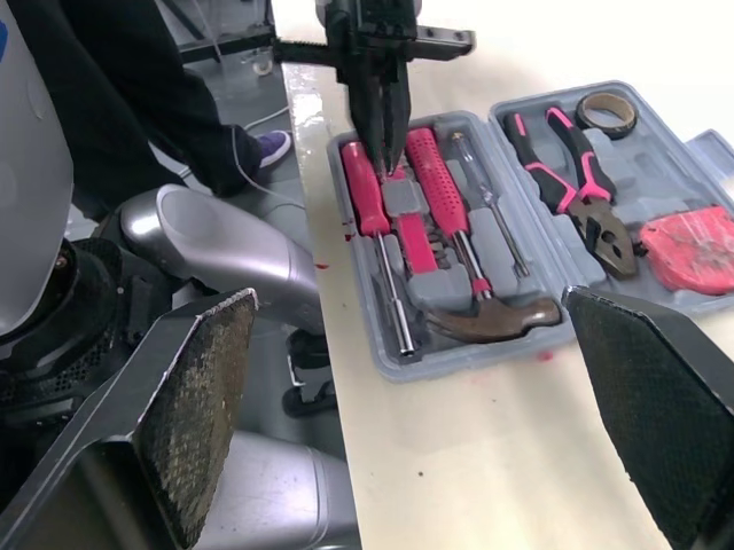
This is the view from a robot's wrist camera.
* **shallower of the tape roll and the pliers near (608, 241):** the pliers
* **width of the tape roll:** 4.3cm
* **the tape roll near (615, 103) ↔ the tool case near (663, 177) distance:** 7.2cm
